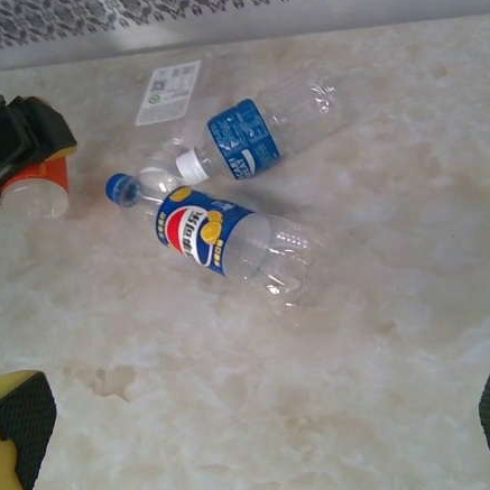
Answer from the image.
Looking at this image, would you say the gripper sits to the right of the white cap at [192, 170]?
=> yep
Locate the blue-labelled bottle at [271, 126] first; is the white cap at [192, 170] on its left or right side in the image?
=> left
